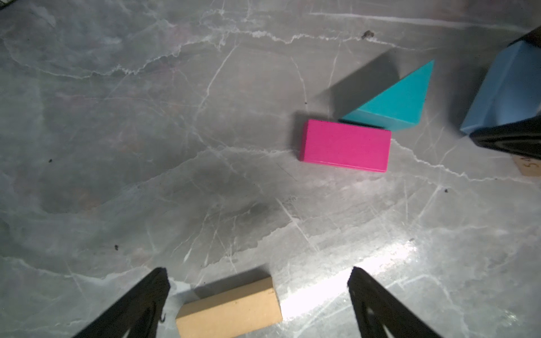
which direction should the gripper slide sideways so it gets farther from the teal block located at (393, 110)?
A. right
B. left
B. left
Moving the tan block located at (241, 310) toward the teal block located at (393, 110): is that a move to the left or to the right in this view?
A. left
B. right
B. right
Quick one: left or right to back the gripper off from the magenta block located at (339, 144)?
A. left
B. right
A. left
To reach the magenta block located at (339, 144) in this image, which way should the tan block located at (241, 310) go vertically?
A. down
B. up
B. up
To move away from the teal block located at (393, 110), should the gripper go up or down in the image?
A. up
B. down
B. down
